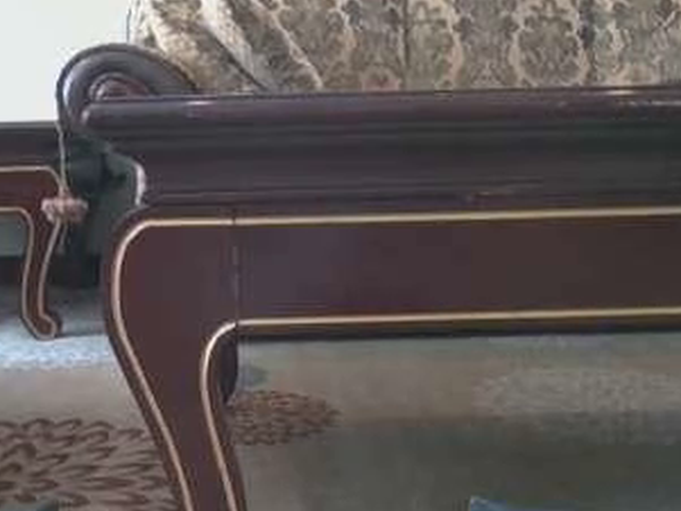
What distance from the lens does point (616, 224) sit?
821 millimetres

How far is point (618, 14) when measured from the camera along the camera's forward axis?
2.595m

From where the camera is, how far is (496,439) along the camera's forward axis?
1.395 m

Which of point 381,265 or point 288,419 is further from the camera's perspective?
point 288,419

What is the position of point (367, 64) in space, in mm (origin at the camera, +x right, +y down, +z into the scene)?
(66, -515, 2489)

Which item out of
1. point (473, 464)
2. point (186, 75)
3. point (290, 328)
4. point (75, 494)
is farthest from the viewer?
point (186, 75)

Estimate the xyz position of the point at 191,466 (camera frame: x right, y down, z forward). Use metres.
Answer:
(-0.138, 0.196, 0.805)

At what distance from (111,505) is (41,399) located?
512 mm

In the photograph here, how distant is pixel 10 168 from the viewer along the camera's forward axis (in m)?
1.930

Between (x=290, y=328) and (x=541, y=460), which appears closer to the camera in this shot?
(x=290, y=328)

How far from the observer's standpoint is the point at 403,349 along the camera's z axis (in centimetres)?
195.1

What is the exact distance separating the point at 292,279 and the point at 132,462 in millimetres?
618

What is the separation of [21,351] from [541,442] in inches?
44.33

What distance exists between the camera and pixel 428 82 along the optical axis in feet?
8.252

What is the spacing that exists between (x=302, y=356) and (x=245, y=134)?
1.175m

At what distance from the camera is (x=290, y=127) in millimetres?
746

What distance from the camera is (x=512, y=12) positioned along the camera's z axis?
2563 mm

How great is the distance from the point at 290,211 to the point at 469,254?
162 millimetres

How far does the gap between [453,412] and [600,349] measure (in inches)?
22.44

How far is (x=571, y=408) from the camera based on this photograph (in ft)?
5.099

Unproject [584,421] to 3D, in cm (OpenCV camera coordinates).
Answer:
(38.9, 27.1, 148.7)

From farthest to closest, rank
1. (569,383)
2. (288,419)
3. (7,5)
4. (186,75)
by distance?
(7,5) > (186,75) > (569,383) > (288,419)

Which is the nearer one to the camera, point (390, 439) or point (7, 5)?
point (390, 439)
